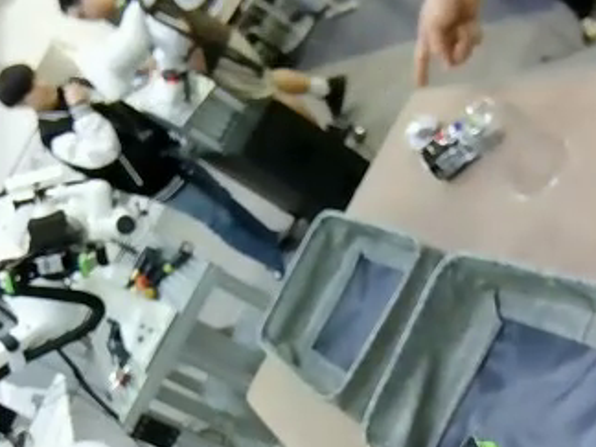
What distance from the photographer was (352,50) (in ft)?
13.499

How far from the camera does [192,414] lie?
2.336m

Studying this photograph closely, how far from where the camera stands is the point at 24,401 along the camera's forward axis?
8.838ft

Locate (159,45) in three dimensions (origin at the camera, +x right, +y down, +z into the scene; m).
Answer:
(-0.459, -0.610, 2.205)

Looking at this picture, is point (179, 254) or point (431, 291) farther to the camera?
point (179, 254)

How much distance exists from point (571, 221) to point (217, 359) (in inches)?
70.17

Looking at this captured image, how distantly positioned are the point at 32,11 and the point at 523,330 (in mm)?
6484

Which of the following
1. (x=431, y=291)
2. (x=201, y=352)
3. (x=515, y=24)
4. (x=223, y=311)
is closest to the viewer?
(x=431, y=291)

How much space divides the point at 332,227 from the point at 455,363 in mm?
360

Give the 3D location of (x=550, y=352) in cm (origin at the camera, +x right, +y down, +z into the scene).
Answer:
(24.2, 11.7, 60.4)

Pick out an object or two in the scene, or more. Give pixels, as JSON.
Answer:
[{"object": "baskets", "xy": [567, 295]}]

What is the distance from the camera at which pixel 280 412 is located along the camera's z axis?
972 millimetres

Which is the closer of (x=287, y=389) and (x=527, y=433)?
(x=527, y=433)

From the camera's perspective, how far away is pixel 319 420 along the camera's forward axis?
34.66 inches

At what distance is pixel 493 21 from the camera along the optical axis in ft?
9.656

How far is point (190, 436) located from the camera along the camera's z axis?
7.374 ft

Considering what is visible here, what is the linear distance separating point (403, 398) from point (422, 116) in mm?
544

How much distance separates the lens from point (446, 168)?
89.8 cm
